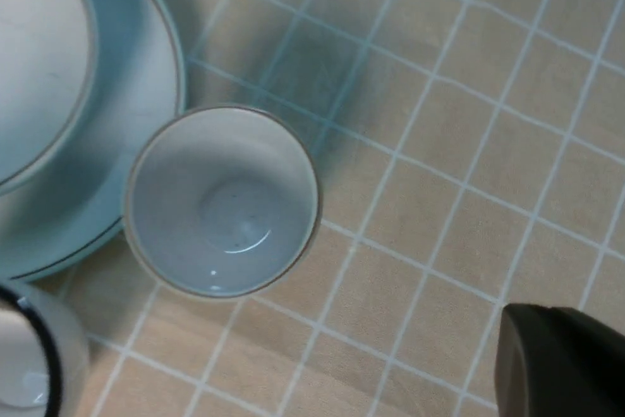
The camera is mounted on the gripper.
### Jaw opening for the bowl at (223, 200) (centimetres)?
7.2 cm.

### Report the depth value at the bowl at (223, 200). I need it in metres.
0.280 m.

